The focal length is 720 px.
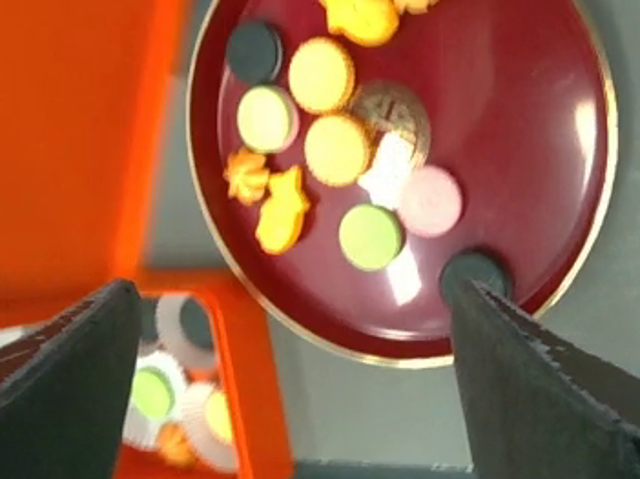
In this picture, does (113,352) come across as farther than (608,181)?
No

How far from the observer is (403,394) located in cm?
51.5

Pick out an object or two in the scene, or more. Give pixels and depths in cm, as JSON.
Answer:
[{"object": "round dark red plate", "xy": [549, 101], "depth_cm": 40.9}, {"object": "orange box", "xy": [252, 452], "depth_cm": 54.4}]

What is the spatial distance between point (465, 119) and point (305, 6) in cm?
13.7

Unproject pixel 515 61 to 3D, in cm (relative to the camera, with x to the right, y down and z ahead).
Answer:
(11.4, -10.5, 41.4)

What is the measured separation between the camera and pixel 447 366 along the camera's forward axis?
491 mm

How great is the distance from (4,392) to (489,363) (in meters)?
0.075

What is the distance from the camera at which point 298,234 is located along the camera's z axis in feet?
1.689

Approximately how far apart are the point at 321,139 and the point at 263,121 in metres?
0.047

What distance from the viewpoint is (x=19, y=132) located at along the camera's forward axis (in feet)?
0.885

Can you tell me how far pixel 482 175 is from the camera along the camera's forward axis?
0.442 meters

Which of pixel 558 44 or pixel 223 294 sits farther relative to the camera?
pixel 223 294

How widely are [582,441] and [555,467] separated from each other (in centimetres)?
1.0

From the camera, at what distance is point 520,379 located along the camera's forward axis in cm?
10.4

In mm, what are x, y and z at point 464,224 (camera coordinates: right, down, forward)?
(91, -10, 455)

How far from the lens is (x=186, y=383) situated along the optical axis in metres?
0.620

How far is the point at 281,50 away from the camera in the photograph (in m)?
0.490

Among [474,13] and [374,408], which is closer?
[474,13]
